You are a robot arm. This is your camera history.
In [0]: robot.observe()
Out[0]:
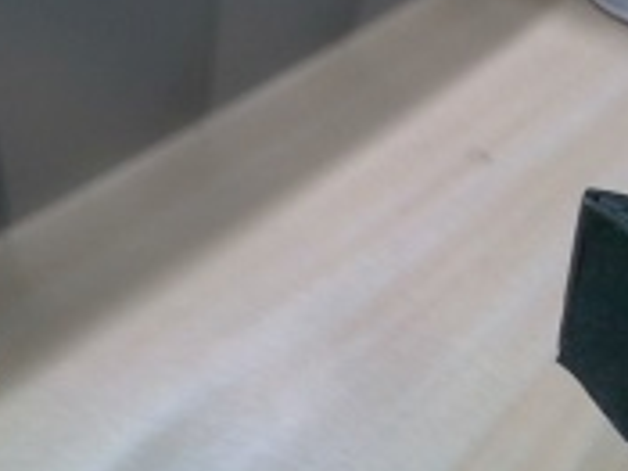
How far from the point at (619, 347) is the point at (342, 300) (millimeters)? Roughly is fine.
76
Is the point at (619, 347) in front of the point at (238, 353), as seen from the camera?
yep
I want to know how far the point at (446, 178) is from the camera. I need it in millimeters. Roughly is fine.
197
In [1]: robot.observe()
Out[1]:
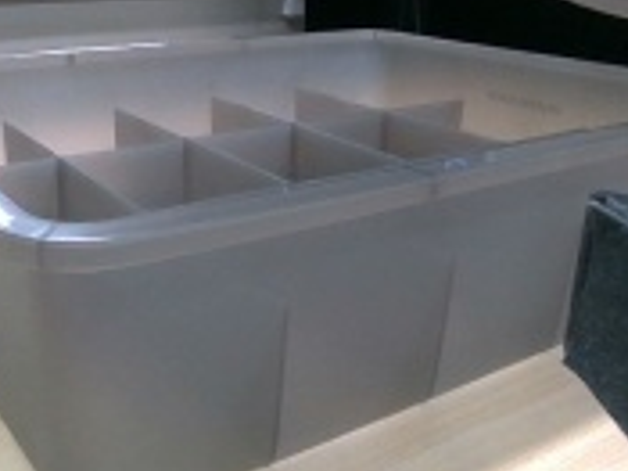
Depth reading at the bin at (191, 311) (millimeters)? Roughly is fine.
173
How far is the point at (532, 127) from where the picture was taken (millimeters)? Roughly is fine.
406
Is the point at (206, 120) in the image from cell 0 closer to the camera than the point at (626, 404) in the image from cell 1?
nope
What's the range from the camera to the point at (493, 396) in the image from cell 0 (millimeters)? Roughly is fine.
156
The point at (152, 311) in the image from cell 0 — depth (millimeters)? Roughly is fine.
157
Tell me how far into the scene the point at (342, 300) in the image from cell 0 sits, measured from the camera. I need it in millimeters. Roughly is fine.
166
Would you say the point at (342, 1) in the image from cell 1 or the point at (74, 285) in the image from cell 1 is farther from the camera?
point at (342, 1) in the image from cell 1
